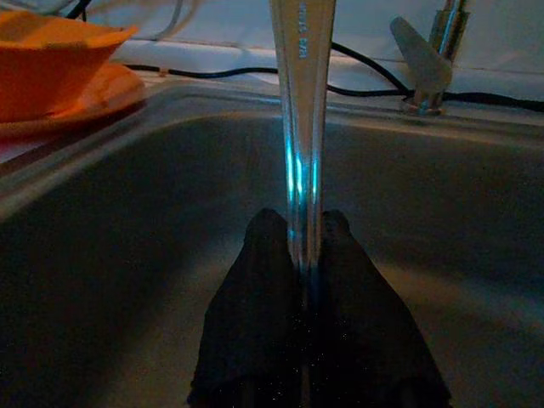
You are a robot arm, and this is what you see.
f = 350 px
Of pixel x=512, y=128 and pixel x=358, y=247, the one nearer the lens is pixel x=358, y=247.
